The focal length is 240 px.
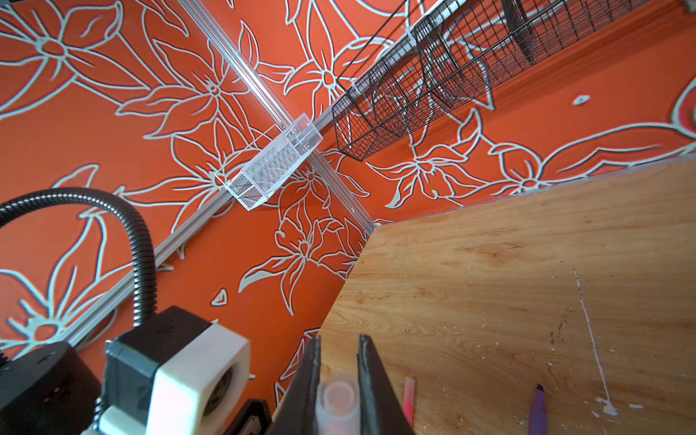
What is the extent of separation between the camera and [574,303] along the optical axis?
0.336 meters

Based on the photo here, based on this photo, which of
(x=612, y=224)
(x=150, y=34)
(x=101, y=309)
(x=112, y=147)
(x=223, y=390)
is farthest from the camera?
(x=150, y=34)

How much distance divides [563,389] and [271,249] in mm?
625

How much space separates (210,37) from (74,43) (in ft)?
0.965

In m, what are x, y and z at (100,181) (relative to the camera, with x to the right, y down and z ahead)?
(-0.493, -0.059, 0.499)

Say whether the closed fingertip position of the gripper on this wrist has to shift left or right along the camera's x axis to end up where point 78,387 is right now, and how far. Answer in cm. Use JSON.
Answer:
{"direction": "left", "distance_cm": 15.4}

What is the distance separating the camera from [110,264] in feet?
1.598

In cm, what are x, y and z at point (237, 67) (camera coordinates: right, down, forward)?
(-30.5, -40.0, 72.2)

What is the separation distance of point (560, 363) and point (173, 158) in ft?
2.598

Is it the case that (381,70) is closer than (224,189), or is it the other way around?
(381,70)

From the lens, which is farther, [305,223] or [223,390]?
[305,223]

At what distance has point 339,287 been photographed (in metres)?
0.817

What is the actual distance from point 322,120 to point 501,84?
42.6cm

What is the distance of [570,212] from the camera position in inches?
17.10

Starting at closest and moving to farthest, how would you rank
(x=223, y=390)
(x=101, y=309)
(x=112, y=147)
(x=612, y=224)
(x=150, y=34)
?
(x=223, y=390) → (x=612, y=224) → (x=101, y=309) → (x=112, y=147) → (x=150, y=34)

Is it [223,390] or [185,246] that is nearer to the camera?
[223,390]

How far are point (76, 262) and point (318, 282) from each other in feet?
1.777

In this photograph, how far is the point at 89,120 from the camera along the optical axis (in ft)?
1.659

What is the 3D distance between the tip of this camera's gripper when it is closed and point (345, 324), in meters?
0.570

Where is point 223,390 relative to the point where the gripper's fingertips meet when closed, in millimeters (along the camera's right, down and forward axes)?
(-54, 26, 17)

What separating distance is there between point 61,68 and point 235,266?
20.31 inches

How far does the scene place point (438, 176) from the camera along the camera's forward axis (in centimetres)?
65.6

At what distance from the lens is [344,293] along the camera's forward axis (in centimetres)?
72.7

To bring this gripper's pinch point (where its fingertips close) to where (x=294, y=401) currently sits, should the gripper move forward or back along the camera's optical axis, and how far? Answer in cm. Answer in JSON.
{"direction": "back", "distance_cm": 3.0}

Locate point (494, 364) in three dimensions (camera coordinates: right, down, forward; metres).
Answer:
(0.220, 0.203, 0.347)

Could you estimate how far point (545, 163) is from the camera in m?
0.504

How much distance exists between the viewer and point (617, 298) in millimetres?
310
